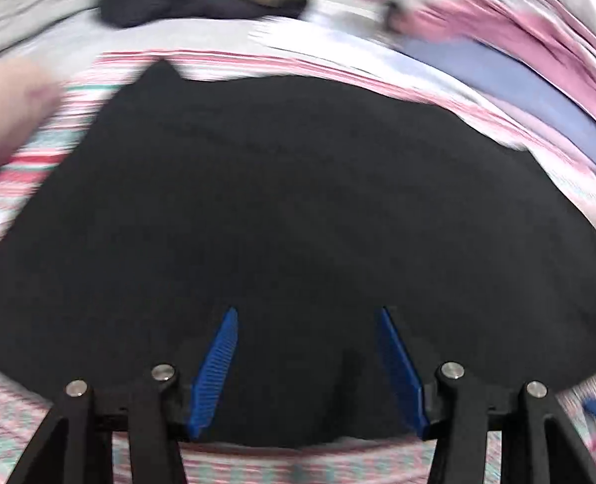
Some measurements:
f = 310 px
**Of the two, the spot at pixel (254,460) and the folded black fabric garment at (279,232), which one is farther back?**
The folded black fabric garment at (279,232)

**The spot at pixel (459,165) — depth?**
About 304 mm

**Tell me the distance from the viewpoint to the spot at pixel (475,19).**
About 427 mm

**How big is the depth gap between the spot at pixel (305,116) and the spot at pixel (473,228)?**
About 44 mm

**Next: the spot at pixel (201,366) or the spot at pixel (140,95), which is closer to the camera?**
The spot at pixel (201,366)

